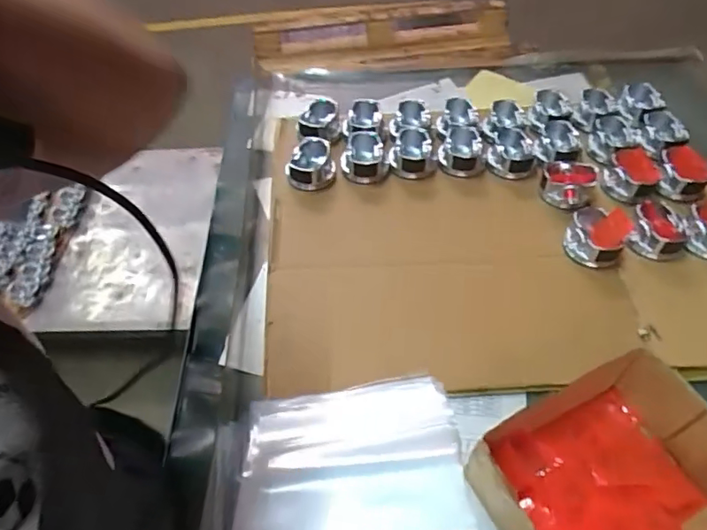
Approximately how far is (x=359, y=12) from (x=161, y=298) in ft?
4.93

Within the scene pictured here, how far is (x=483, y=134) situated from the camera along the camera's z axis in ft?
2.64

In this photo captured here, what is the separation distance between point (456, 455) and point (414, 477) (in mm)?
48

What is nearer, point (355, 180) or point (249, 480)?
point (249, 480)

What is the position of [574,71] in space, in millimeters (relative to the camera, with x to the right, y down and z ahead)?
(402, -352, 953)

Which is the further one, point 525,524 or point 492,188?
point 492,188

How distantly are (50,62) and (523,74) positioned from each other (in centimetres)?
89.4

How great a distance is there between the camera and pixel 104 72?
0.24 metres

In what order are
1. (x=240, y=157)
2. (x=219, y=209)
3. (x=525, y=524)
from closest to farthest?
(x=525, y=524)
(x=219, y=209)
(x=240, y=157)

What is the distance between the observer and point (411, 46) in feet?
7.29

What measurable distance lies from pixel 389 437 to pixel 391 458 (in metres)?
0.03

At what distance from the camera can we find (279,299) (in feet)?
2.22

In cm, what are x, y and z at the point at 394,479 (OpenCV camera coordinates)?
(3.9, 20.3, 49.6)

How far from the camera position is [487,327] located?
654 mm

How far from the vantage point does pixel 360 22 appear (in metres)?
2.21

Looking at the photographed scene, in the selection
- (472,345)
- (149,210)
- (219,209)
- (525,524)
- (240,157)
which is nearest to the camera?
(525,524)

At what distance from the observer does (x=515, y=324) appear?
2.127ft

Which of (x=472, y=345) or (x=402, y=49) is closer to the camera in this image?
(x=472, y=345)

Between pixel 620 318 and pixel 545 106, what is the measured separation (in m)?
0.37

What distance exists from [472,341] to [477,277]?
0.266 ft

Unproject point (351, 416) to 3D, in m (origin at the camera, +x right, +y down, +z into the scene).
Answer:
(-0.002, 0.157, 0.542)

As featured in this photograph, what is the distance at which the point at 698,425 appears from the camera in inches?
18.79

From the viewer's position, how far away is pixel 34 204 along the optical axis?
1611 millimetres
